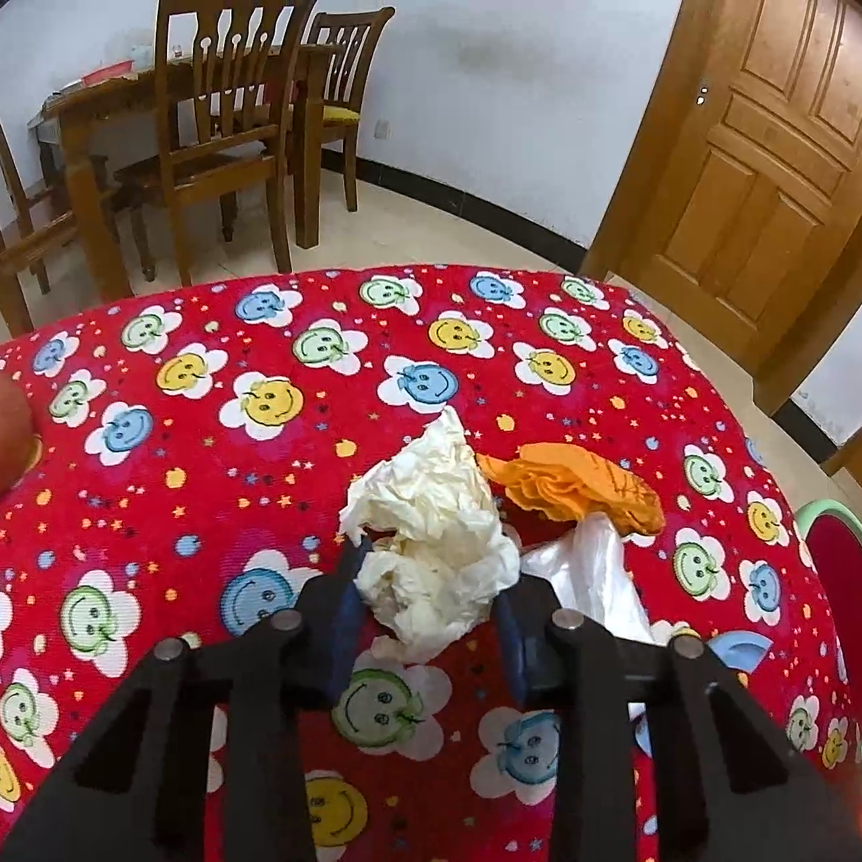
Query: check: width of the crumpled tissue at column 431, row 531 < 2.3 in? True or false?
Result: true
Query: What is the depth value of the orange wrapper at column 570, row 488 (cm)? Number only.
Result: 11.0
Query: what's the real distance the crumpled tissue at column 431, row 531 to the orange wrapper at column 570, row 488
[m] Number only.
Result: 0.042
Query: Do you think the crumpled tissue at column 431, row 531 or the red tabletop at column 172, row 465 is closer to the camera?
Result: crumpled tissue
